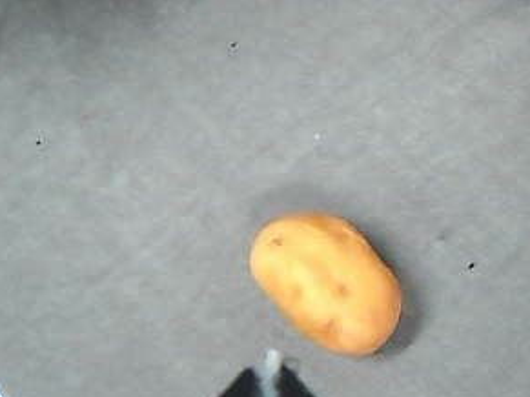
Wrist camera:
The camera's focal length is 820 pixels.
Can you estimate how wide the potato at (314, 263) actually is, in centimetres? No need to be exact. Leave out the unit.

6

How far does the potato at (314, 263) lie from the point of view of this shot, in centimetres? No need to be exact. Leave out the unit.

44

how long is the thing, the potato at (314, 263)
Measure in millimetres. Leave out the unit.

88

